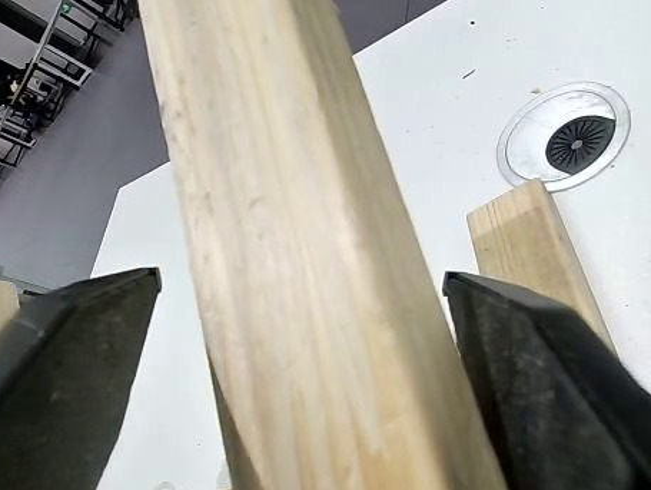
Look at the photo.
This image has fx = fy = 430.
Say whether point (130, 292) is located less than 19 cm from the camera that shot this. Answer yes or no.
Yes.

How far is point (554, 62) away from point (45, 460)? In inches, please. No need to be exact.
Roughly 11 in.

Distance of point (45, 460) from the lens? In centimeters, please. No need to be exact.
I'd estimate 6 cm.

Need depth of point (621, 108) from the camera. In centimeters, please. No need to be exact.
21 cm, roughly.

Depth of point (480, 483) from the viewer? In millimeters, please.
About 65 mm.

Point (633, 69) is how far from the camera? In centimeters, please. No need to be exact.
Roughly 22 cm.

